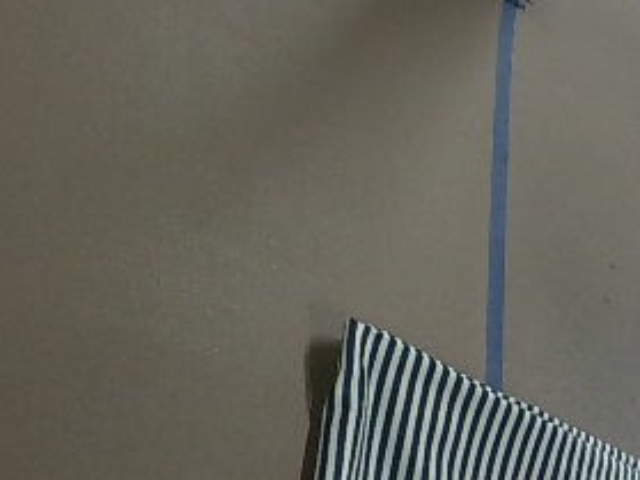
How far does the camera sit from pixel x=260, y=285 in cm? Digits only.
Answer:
42.8
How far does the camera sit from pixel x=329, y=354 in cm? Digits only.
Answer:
43.7
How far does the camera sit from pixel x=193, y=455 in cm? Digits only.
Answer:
38.9
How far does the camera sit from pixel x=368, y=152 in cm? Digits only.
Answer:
48.4
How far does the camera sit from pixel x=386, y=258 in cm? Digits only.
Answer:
47.1
